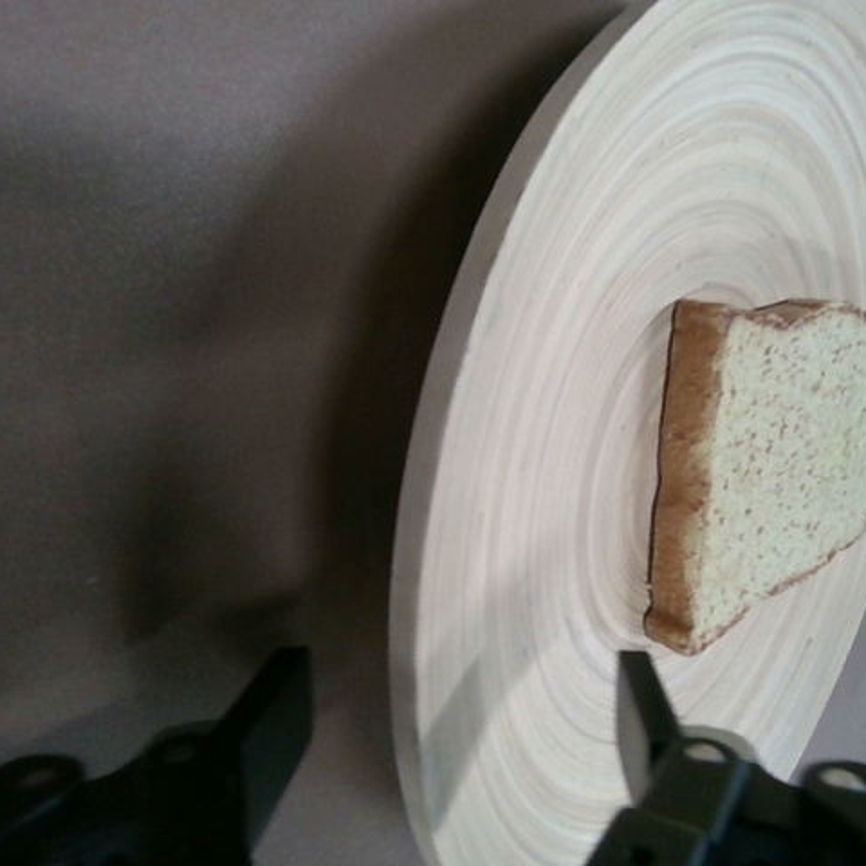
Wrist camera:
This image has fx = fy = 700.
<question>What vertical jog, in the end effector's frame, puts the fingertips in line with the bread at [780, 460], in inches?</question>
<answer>up 1.8 in</answer>
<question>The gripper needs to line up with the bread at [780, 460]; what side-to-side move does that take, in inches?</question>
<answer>right 4.3 in</answer>
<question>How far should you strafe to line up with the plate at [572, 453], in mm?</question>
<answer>right 29 mm</answer>
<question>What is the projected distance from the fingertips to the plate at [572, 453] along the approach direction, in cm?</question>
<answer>3.4 cm</answer>
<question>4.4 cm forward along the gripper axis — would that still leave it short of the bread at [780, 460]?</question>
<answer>yes</answer>
